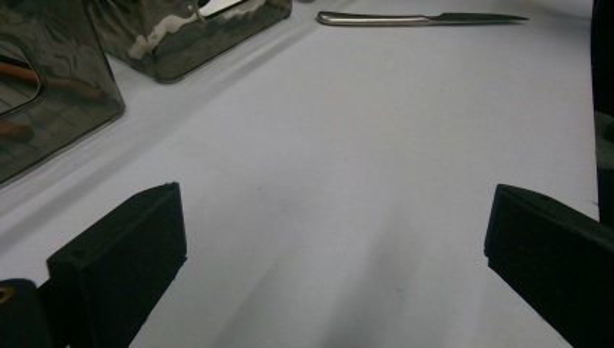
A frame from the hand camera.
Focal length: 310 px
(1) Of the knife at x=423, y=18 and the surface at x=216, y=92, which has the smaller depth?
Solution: The surface at x=216, y=92.
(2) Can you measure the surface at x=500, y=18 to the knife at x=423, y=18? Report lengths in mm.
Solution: Roughly 101 millimetres.
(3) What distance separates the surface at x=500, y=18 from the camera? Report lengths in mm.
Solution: Roughly 343 millimetres.
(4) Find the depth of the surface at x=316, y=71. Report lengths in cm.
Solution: Roughly 23.7 centimetres.
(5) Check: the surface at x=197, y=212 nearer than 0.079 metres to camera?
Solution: Nope.
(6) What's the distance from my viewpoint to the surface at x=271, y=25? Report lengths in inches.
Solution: Roughly 10.8 inches.
